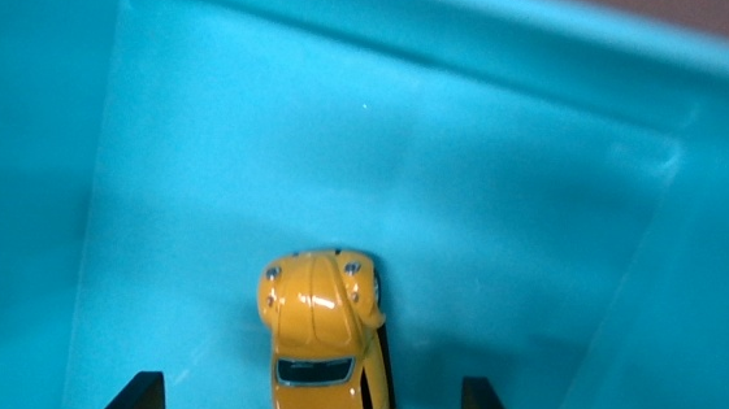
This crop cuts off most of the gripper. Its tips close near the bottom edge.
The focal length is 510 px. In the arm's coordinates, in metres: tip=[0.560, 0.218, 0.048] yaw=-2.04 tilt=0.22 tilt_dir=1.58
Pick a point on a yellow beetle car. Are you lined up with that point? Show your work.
Yellow beetle car: pixel (328, 386)
Where the gripper would land: (327, 376)
Error right in the image ≈ 0.001 m
Error up in the image ≈ -0.004 m
Image right, in the arm's axes = (cos(yaw), sin(yaw)) = (cos(-2.04), sin(-2.04)) = (-0.452, -0.892)
Image up, in the arm's axes = (-sin(yaw), cos(yaw)) = (0.892, -0.452)
Move = error right · image right + error up · image up = 0.001 · (-0.452, -0.892) + (-0.004) · (0.892, -0.452) = (-0.004, 0.001) m
Goal = tip + move = (0.560, 0.218) + (-0.004, 0.001) = (0.556, 0.219) m
Distance to move = √((-0.004)² + 0.001²) = 0.004 m
Lined up (within 0.02 m)? 0.004 < 0.02, so yes
